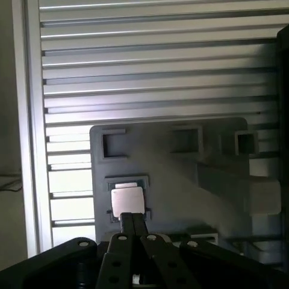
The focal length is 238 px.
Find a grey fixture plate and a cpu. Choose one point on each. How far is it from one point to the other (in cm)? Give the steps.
Grey fixture plate: at (181, 175), depth ~ 32.3 cm
Cpu: at (126, 198), depth ~ 30.9 cm
Gap across the image ~ 8.1 cm
Depth gap = 32.3 - 30.9 = 1.4 cm
Straight-line distance = sqrt(gap across the image**2 + depth gap**2) = sqrt(8.1**2 + 1.4**2) = 8.2 cm
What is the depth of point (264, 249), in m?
0.33
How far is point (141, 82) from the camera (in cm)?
32.8
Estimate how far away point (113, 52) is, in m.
0.33
